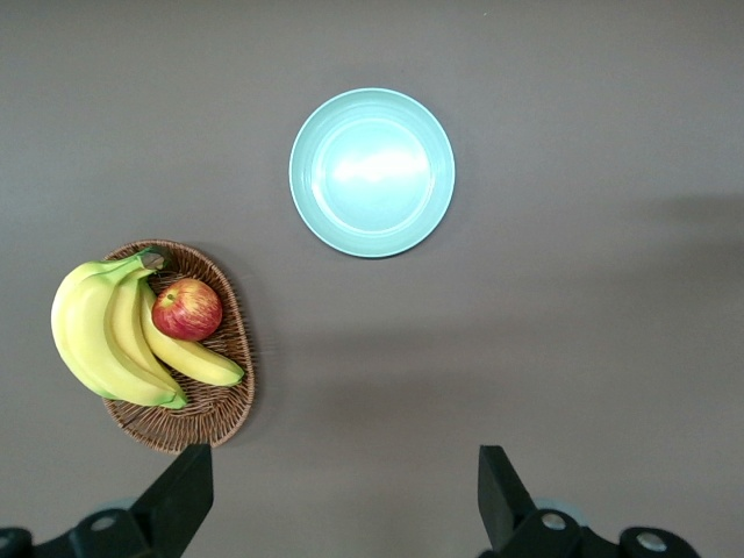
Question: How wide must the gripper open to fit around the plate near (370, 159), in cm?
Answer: About 19.6 cm

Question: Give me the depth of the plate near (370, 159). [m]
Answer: About 0.551 m

